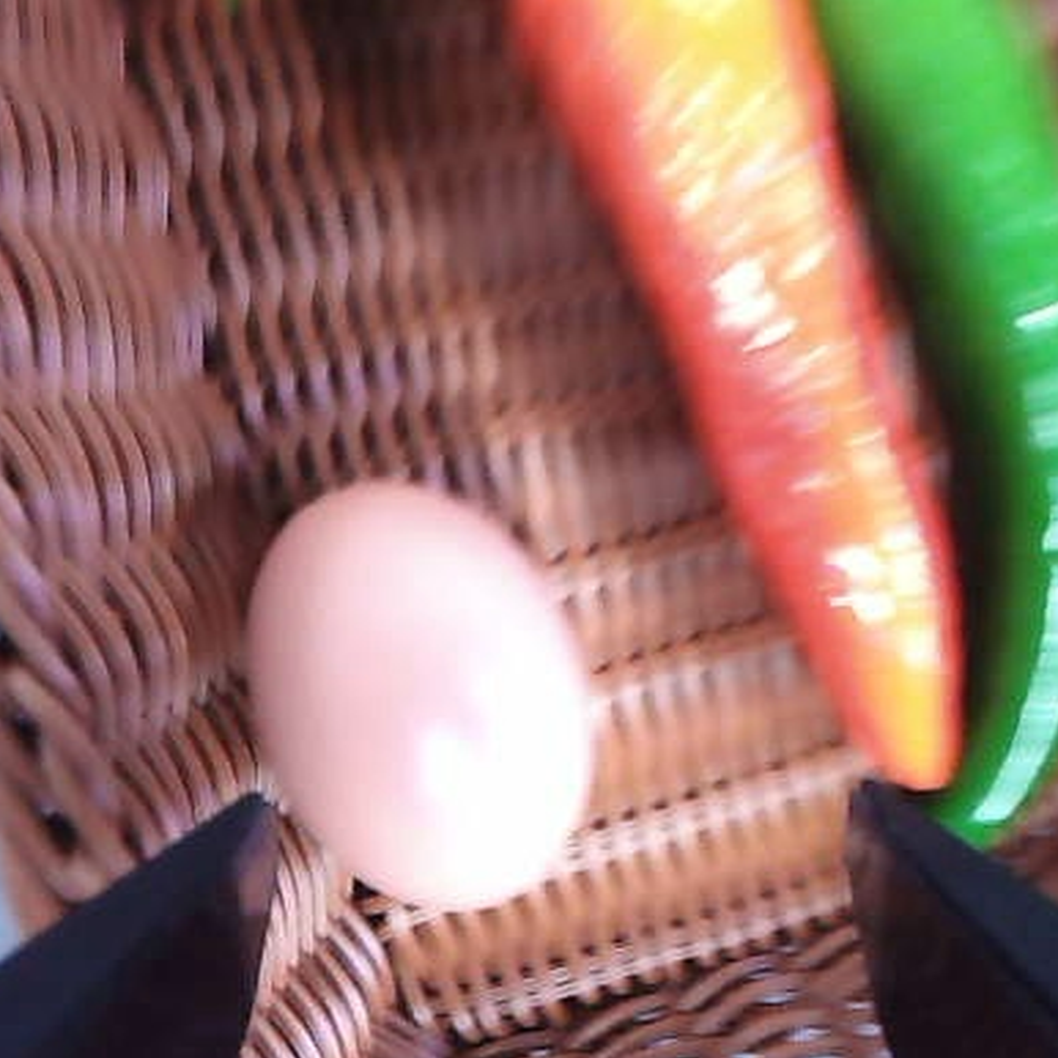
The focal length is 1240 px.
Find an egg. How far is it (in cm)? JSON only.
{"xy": [415, 659], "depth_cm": 15.5}
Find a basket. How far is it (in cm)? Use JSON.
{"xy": [176, 267], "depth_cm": 18.3}
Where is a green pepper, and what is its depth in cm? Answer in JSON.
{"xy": [949, 108], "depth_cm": 17.6}
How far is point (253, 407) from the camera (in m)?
0.188
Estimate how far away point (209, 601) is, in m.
0.168
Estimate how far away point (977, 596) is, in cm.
19.4
